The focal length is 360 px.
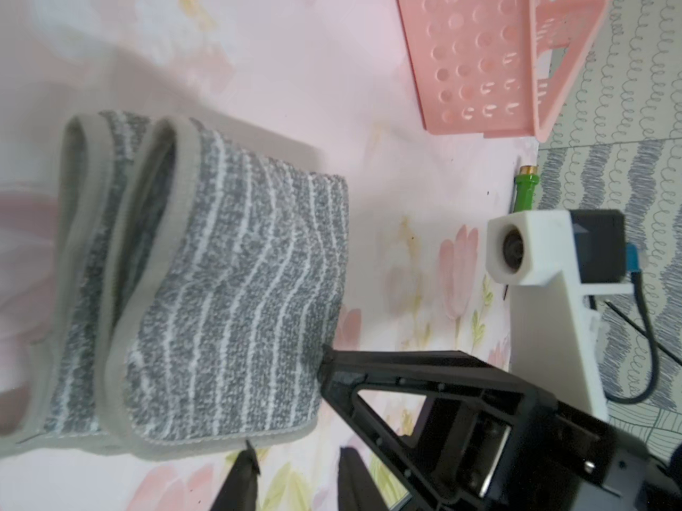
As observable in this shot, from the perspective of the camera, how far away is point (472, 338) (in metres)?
0.464

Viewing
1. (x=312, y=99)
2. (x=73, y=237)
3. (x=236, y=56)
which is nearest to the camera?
(x=73, y=237)

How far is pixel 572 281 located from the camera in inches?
6.81

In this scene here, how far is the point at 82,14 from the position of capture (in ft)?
0.391

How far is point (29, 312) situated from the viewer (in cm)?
11.4

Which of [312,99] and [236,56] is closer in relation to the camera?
[236,56]

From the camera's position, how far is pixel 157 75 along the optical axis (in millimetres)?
141

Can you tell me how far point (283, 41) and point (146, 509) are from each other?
8.93 inches

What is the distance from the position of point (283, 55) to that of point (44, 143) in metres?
0.122

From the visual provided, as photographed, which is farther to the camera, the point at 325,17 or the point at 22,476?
the point at 325,17

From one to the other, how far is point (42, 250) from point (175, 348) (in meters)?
0.057

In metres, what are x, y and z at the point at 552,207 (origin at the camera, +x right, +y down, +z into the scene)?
(0.345, -0.073, 0.643)

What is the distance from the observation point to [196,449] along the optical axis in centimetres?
13.4

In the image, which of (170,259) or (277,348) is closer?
(170,259)

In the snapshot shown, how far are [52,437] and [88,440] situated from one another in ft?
0.043

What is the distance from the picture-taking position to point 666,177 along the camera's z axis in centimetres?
55.9

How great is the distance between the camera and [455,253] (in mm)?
393

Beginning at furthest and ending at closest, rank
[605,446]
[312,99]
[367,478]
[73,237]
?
1. [312,99]
2. [605,446]
3. [73,237]
4. [367,478]

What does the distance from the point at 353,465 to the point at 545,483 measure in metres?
0.105

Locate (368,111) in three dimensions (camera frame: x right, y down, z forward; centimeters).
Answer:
(1.7, -9.1, 25.2)

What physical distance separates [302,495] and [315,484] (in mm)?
14

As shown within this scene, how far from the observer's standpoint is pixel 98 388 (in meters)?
0.113

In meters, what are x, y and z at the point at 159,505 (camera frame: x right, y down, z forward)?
(-0.087, 0.112, 0.159)
